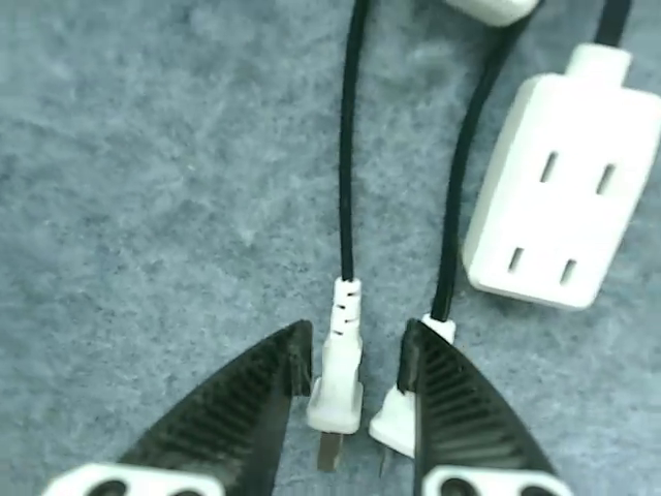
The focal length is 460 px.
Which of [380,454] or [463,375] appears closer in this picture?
[463,375]

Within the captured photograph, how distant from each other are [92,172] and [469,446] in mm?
119

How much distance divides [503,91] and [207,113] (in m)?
0.075

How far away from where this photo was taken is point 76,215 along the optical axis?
136 millimetres

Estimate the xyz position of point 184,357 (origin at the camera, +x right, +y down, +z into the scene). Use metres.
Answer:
(-0.049, 0.034, 0.146)

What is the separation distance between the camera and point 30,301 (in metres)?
0.147

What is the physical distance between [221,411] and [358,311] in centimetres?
4.6

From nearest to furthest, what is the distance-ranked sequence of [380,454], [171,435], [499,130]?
[171,435] < [499,130] < [380,454]

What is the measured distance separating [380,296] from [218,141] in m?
0.061

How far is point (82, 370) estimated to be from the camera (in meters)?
0.152

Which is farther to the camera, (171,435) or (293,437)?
(293,437)

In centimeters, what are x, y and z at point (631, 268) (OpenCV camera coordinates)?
(7.5, 0.5, 12.1)

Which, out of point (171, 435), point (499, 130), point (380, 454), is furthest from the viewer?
point (380, 454)

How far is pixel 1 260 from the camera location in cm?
14.4

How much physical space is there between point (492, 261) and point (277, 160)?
0.199ft

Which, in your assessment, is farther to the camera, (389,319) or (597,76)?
(389,319)

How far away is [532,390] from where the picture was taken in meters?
0.134

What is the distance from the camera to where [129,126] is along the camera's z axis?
4.99 inches

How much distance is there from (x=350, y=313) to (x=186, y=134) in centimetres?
6.5

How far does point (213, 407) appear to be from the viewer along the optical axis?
0.092 m

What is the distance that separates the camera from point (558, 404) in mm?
134

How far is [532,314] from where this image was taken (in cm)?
12.8

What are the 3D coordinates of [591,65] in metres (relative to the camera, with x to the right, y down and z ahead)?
(0.052, -0.038, 0.097)
